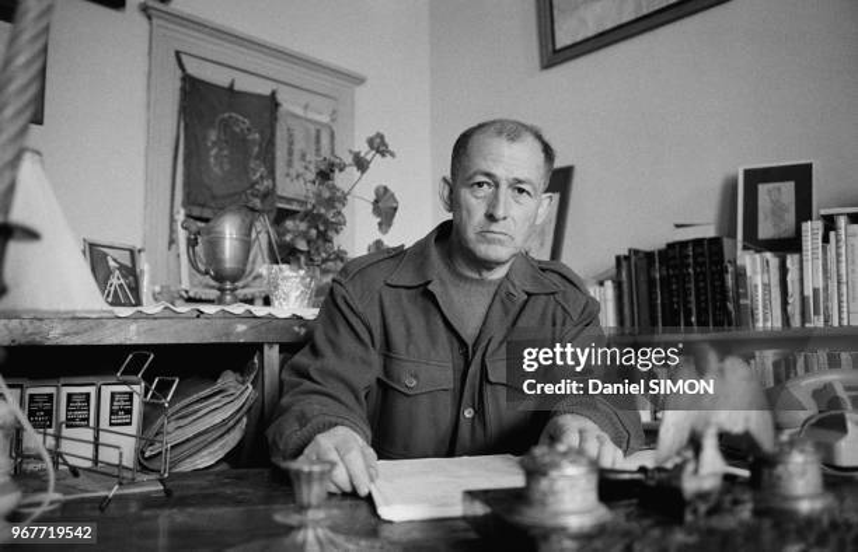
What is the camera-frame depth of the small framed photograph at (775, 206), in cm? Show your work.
Edges: (774, 164), (774, 251)
Actual size parallel to the image plane ~ 30.1 cm
Apparent size = 251 - 164 = 87 px
Focal length ~ 650 px
Depth = focal length * actual size / apparent size = 650 * 30.1 / 87 = 224.9 cm
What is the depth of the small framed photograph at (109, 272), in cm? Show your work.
Edges: (113, 244), (113, 306)
Actual size parallel to the image plane ~ 19.3 cm
Apparent size = 306 - 244 = 62 px
Depth = focal length * actual size / apparent size = 650 * 19.3 / 62 = 202.3 cm
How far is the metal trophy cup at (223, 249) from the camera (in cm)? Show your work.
Edges: (223, 209), (223, 303)
Actual size parallel to the image plane ~ 27.4 cm
Apparent size = 303 - 209 = 94 px
Depth = focal length * actual size / apparent size = 650 * 27.4 / 94 = 189.5 cm
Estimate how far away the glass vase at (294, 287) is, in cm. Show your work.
Edges: (267, 286), (316, 286)
Actual size parallel to the image plane ~ 14.4 cm
Apparent size = 316 - 267 = 49 px
Depth = focal length * actual size / apparent size = 650 * 14.4 / 49 = 191.0 cm
